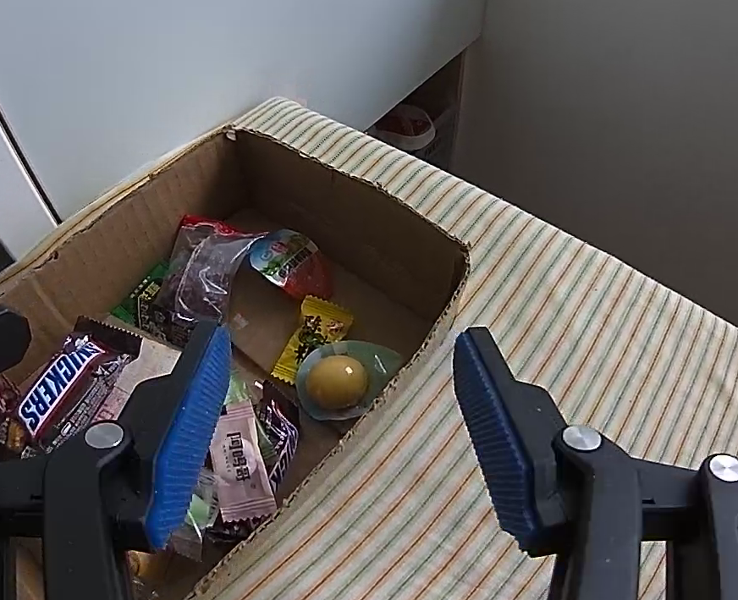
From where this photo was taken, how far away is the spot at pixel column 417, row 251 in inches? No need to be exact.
10
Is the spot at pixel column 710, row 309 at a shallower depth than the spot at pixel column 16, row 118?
Nope.
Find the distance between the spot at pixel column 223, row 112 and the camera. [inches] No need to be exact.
15
